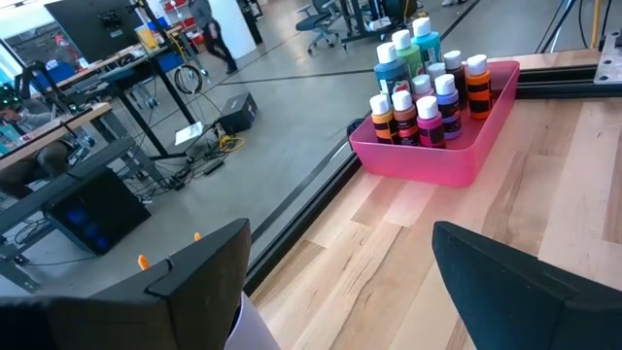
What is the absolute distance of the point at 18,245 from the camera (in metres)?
2.338

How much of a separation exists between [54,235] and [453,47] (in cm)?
407.2

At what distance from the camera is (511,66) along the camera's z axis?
1.646ft

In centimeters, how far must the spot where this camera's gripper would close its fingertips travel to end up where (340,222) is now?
34.5

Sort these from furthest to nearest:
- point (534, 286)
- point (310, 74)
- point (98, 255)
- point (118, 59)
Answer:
point (310, 74)
point (118, 59)
point (98, 255)
point (534, 286)

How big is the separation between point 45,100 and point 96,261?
4.523 ft

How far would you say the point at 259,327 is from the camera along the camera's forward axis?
0.247 metres

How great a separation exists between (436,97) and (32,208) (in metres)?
2.683

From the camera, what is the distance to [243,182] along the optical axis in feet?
7.899

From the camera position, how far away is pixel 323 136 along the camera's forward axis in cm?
251.3

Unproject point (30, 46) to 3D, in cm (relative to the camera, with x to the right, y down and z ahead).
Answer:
(-362.8, -168.6, 399.5)

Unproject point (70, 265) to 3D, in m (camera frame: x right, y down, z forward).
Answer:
(-1.819, 0.658, 2.327)

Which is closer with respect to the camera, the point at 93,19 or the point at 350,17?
the point at 93,19

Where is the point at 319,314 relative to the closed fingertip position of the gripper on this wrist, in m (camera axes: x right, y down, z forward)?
(-0.004, 0.132, 0.238)

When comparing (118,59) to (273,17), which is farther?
(273,17)

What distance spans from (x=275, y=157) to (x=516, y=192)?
87.13 inches

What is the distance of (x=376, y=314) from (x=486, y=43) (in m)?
3.165

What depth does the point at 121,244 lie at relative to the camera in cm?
231.2

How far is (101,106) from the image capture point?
233.3 centimetres

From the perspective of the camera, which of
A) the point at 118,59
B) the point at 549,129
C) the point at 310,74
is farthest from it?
the point at 310,74

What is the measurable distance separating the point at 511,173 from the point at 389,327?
0.844ft

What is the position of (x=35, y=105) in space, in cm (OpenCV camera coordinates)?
(-221.3, -57.5, 247.5)

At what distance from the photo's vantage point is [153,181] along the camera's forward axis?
289.7cm

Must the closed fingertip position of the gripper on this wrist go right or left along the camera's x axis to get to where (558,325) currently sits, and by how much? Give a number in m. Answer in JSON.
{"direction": "right", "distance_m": 0.036}

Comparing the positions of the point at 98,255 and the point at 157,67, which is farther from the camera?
the point at 157,67

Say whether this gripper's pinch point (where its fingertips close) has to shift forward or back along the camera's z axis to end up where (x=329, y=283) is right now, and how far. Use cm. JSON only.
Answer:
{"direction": "forward", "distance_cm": 26.5}

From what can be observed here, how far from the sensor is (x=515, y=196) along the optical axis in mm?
377
